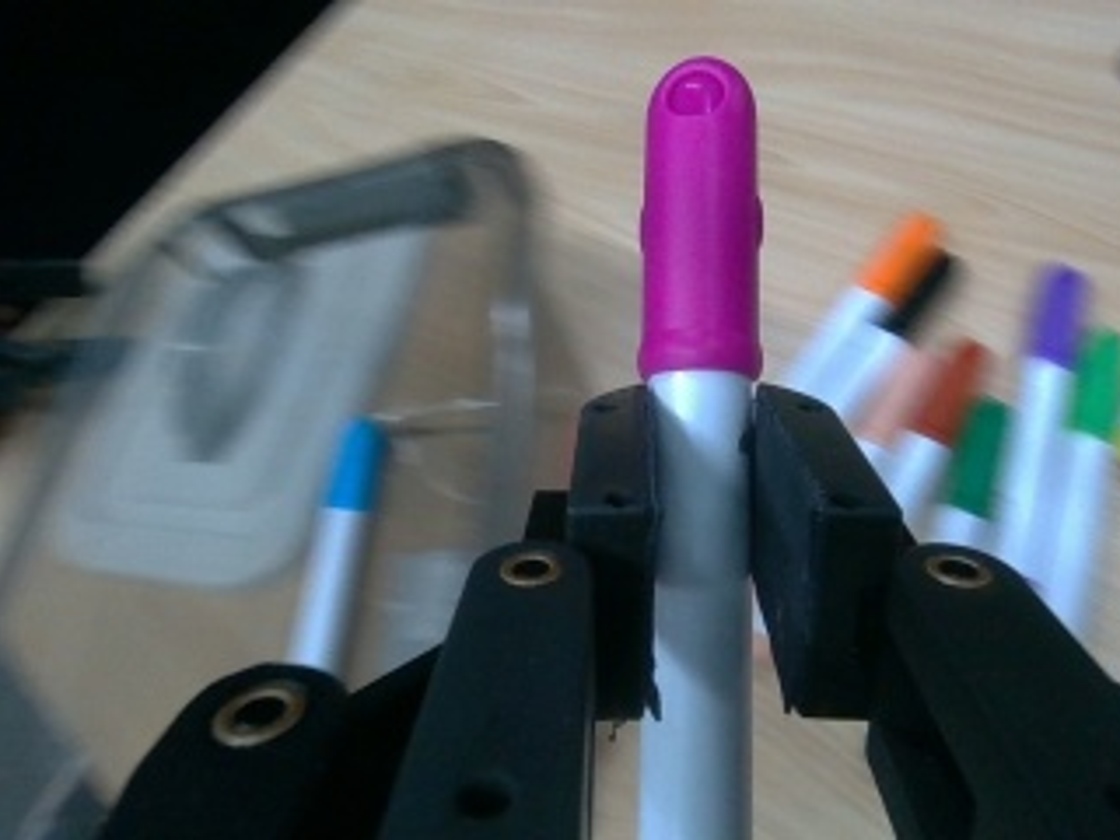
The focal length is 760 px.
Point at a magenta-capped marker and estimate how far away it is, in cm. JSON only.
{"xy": [698, 225], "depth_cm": 9.7}
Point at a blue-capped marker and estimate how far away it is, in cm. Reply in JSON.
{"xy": [344, 526], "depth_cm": 33.4}
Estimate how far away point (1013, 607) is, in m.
0.065
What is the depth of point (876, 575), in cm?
7.3
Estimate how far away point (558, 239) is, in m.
0.399
